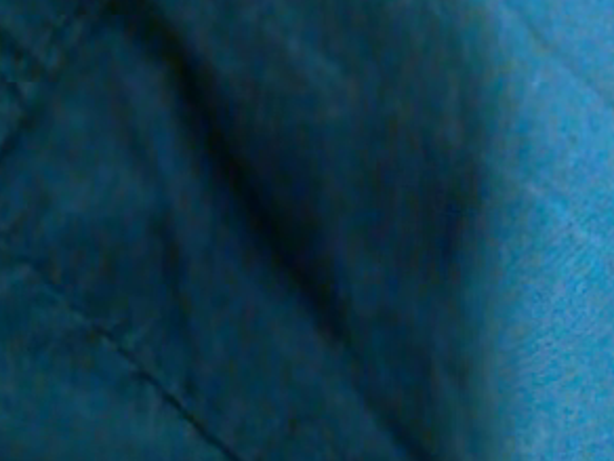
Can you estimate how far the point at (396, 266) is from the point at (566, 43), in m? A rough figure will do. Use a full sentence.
The point at (566, 43) and the point at (396, 266) sit about 0.07 m from each other.
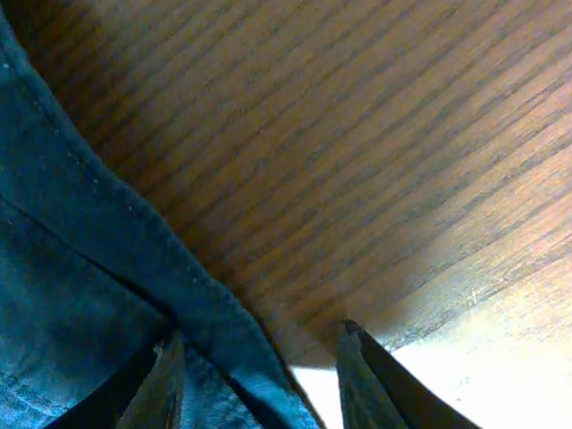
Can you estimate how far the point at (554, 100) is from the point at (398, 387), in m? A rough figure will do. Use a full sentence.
The point at (398, 387) and the point at (554, 100) sit about 0.07 m from each other.
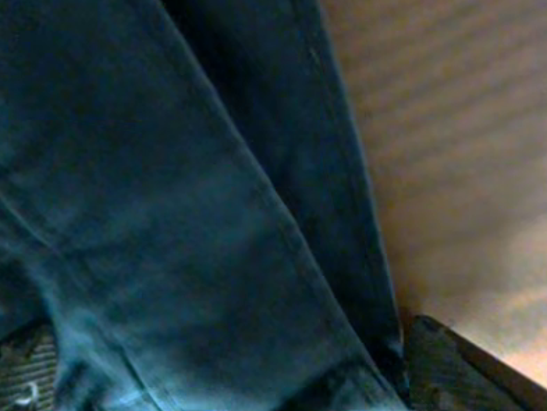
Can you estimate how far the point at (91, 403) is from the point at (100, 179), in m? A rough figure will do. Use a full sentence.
The point at (100, 179) and the point at (91, 403) sit about 0.05 m from each other.
